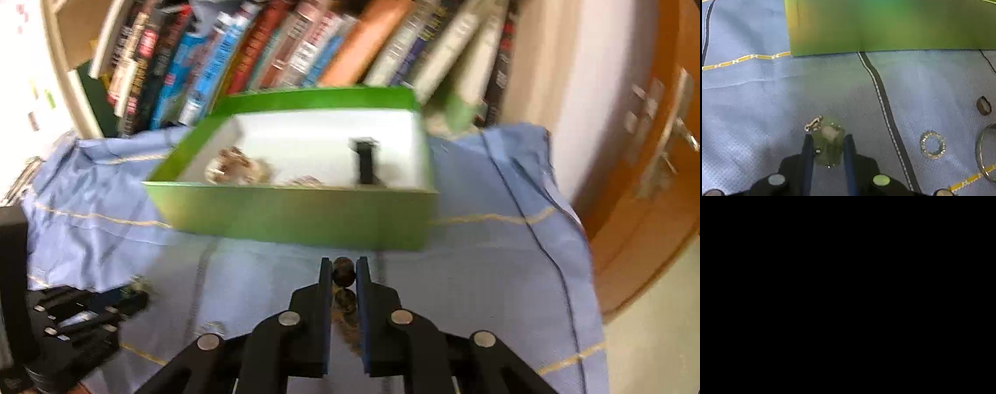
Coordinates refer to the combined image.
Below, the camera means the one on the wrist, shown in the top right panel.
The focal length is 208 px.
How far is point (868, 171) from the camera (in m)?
0.085
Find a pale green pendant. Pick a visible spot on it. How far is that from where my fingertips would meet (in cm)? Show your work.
Where the fingertips would meet: pixel (827, 142), depth ≈ 13.1 cm
Pale green pendant: pixel (830, 143), depth ≈ 12.2 cm
Ahead = object depth − fingertip depth = 12.2 − 13.1 = -0.9 cm
Right of the fingertips ≈ 0.2 cm
Down from the fingertips ≈ -0.2 cm
Total distance = √(ahead² + right² + down²) = √((-0.9)² + 0.2² + (-0.2)²) = 0.9 cm
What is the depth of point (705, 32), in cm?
21.7
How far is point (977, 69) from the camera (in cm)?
19.7
